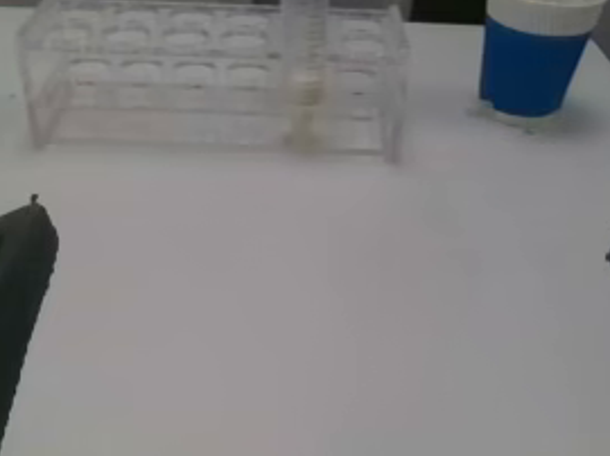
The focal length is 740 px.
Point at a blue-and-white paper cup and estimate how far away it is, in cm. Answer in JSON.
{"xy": [536, 28], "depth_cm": 46.9}
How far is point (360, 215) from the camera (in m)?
0.427
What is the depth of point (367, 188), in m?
0.451
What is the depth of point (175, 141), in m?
0.482
